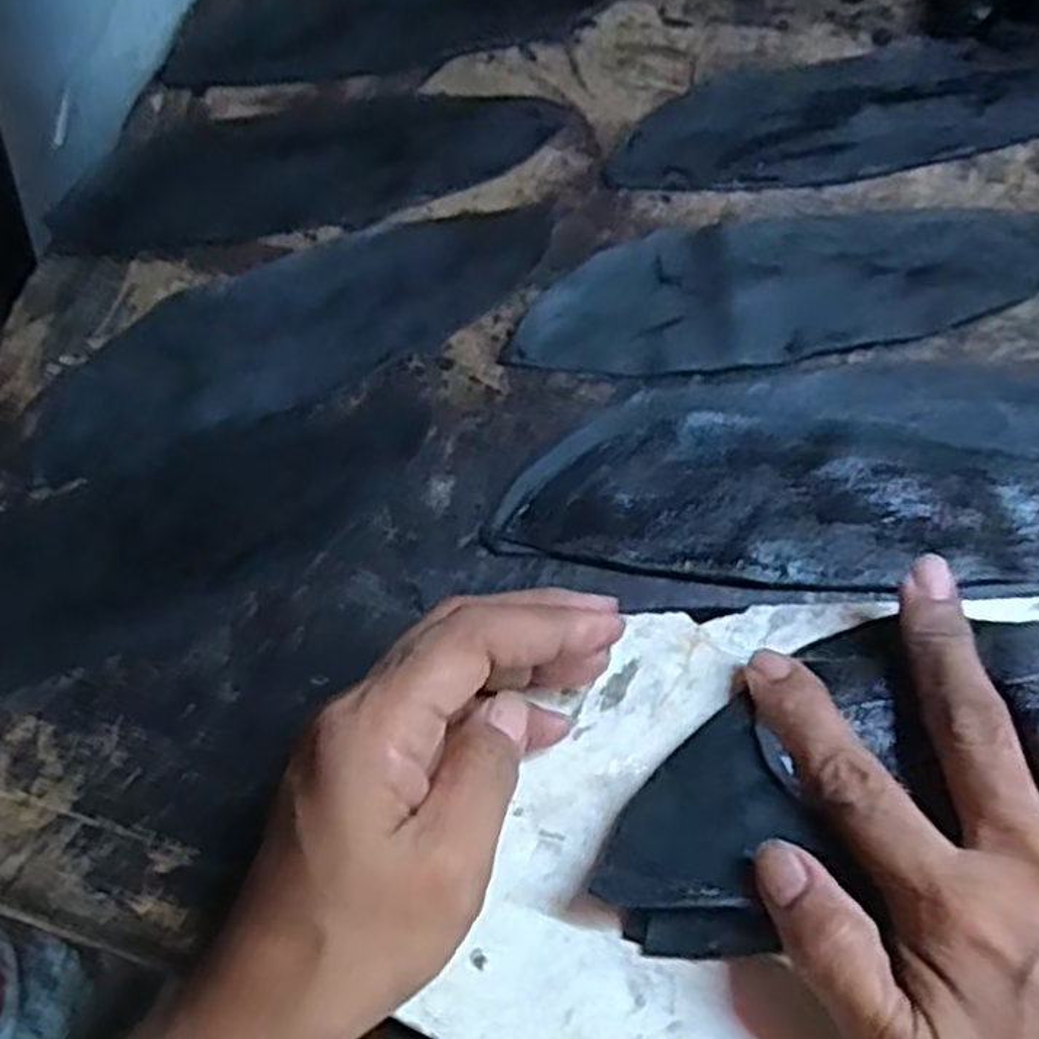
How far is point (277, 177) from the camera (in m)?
0.42
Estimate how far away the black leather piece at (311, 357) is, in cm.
38.4
